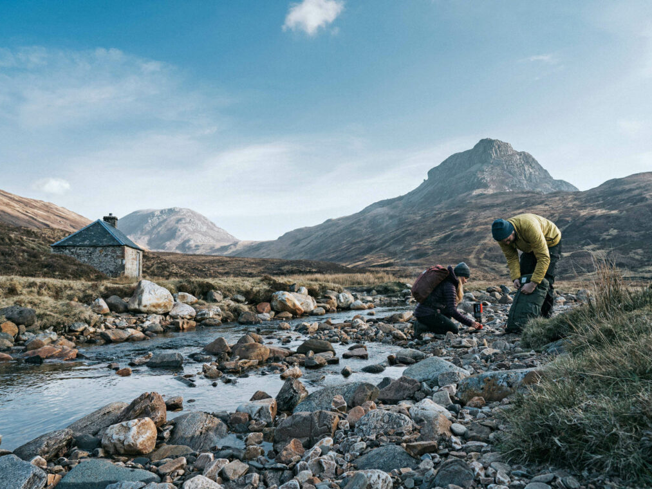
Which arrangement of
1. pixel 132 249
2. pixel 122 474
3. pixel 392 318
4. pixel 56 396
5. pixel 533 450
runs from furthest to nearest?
pixel 132 249 > pixel 392 318 > pixel 56 396 > pixel 122 474 > pixel 533 450

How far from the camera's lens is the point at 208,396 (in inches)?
267

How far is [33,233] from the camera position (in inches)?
1311

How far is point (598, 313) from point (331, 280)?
104 ft

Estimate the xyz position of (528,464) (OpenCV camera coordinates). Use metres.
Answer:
(1.55, 1.68, 2.86)

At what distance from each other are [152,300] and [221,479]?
15.3 metres

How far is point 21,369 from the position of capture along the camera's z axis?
29.7 ft

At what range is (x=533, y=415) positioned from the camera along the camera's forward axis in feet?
10.1

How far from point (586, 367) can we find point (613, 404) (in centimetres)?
102

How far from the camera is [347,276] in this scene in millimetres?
39965

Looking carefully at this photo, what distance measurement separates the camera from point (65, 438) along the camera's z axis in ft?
15.7

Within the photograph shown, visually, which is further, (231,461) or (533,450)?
(231,461)

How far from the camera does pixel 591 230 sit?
7271cm

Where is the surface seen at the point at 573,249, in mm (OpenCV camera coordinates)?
(43020, 900, 64979)

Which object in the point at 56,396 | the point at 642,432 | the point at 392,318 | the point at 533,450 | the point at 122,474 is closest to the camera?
the point at 642,432

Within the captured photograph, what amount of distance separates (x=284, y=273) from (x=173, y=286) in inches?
1345

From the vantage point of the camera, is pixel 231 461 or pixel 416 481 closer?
pixel 416 481

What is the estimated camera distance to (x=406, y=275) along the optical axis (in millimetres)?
49576

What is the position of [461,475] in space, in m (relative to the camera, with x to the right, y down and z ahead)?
(1.03, 1.75, 2.84)

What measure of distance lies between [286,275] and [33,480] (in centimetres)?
4926

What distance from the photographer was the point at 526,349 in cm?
722

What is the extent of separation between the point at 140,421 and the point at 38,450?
111cm

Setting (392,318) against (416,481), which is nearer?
(416,481)
